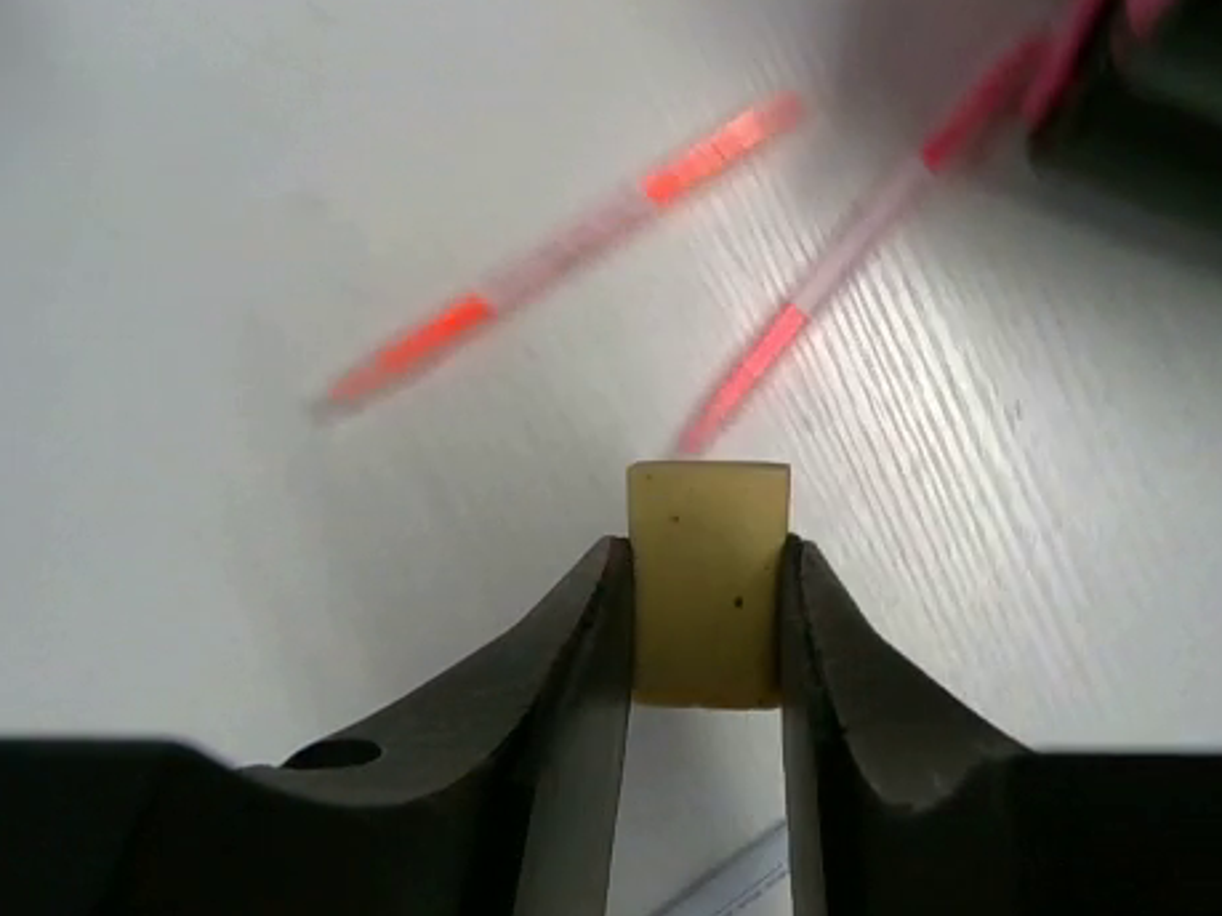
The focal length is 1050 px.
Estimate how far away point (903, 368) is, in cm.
27.3
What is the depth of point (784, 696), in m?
0.138
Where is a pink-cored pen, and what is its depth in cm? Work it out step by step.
Location: (999, 86)
Edge pixels: (679, 442), (1040, 36)
Apparent size = √((1040 − 679)² + (442 − 36)²) = 543 px
Real size ≈ 14.4 cm
Depth = focal length × real size ÷ apparent size = 1050 × 14.4 ÷ 543 = 27.8 cm
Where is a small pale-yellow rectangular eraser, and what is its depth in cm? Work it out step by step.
Location: (709, 523)
Edge pixels: (709, 461), (709, 706)
Apparent size = 706 − 461 = 245 px
Real size ≈ 3.4 cm
Depth = focal length × real size ÷ apparent size = 1050 × 3.4 ÷ 245 = 14.6 cm
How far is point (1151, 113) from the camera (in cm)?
21.4
